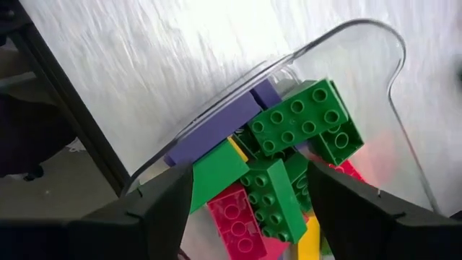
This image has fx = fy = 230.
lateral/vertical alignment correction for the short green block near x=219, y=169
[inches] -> left by 0.8 and down by 1.4
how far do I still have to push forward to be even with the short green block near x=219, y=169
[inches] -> 2.4
